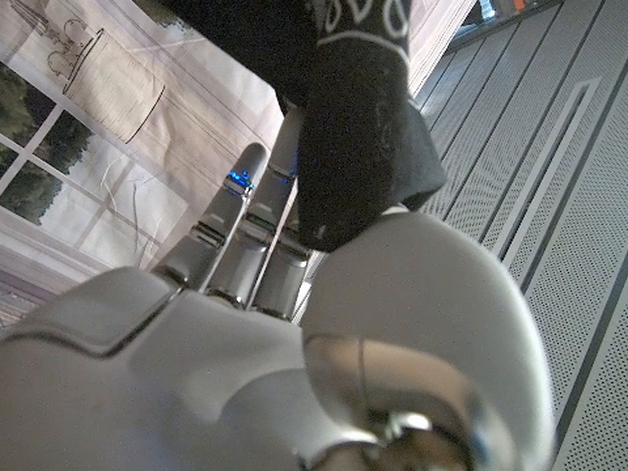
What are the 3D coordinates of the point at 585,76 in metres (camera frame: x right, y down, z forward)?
(1.175, -0.642, 1.459)

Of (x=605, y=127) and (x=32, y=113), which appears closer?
(x=32, y=113)

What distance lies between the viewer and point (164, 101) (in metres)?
0.48

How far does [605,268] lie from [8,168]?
146.5 cm

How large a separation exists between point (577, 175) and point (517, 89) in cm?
69.7

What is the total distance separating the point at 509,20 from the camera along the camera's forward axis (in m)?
2.08

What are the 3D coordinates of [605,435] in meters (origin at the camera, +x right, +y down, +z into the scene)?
(0.693, 0.447, 0.780)

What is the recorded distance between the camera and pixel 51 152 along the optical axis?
1.378ft

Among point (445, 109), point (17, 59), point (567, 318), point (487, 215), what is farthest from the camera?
point (445, 109)

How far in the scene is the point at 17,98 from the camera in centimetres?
38.8

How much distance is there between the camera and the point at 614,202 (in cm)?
108.0

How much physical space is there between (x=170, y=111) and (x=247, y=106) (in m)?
0.13

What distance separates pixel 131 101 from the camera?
0.45 metres

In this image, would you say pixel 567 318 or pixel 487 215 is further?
pixel 487 215

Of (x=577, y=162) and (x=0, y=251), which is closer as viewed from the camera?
(x=0, y=251)

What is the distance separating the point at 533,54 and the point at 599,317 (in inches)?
57.39

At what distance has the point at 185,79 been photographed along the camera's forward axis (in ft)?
1.58

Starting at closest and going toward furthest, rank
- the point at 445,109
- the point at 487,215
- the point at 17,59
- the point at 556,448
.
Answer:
1. the point at 17,59
2. the point at 556,448
3. the point at 487,215
4. the point at 445,109

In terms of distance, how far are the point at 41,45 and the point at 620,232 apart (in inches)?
58.91

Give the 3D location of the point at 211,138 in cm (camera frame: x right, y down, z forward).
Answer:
(-18.5, -16.0, 50.4)

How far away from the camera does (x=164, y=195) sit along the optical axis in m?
0.50

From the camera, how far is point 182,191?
1.667ft

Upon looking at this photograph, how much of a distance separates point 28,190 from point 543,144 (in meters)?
1.74
